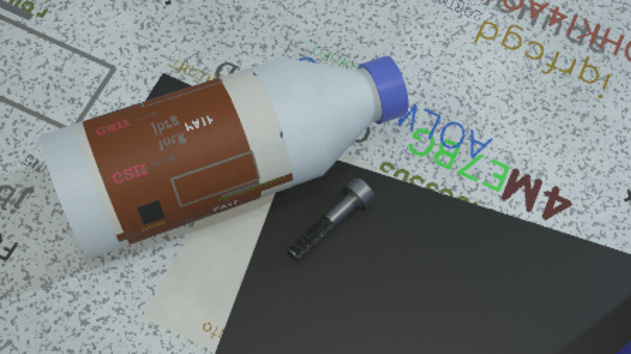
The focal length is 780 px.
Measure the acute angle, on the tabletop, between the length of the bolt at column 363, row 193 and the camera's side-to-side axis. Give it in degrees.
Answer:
approx. 45 deg
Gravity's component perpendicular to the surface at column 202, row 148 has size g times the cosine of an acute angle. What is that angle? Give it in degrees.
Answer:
approx. 24 deg
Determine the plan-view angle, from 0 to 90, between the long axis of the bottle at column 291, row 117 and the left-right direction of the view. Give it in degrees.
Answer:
approx. 23 deg
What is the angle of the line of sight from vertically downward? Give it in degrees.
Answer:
approx. 24 deg
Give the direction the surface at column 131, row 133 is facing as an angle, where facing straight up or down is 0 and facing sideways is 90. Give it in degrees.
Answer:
approx. 9 deg
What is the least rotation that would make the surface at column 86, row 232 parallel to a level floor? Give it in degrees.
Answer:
approx. 60 deg
